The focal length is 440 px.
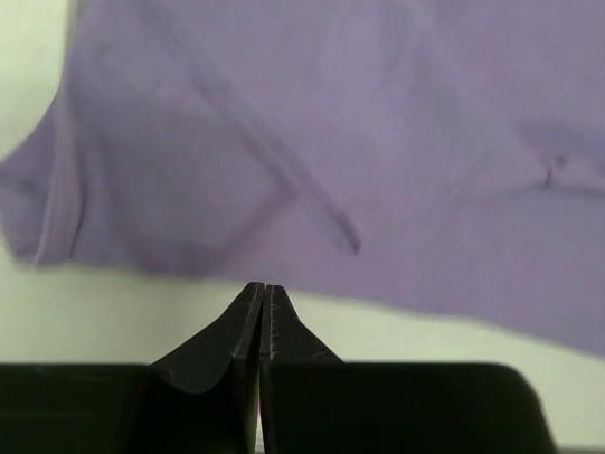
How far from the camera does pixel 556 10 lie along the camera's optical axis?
0.688 feet

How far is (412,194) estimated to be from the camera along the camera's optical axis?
22.3 centimetres

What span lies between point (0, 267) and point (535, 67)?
0.904 ft

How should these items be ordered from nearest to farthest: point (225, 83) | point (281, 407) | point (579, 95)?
point (281, 407), point (225, 83), point (579, 95)

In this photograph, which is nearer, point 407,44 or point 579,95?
point 407,44

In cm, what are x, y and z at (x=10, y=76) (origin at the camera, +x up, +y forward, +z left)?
(6.0, 16.9, 11.6)

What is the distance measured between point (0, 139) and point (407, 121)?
17.8cm

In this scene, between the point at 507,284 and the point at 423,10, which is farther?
the point at 507,284

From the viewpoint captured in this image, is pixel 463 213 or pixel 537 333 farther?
pixel 537 333

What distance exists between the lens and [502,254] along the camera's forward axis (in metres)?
0.263

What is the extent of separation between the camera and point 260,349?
0.092 m

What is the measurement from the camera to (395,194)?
219 mm

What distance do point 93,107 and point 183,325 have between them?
0.119m

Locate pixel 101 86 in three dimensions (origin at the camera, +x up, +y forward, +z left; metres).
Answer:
(0.058, 0.180, 0.084)

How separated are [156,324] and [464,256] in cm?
17.8

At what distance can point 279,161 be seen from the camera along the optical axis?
0.659 ft

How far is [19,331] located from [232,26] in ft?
0.600

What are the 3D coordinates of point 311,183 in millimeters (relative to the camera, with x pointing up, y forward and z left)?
(20, 205, -4)

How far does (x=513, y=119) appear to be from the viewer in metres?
0.229

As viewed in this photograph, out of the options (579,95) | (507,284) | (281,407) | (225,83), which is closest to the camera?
(281,407)

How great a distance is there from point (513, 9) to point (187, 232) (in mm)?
179

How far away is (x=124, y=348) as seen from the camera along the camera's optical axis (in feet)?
0.761

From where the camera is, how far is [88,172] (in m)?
0.192
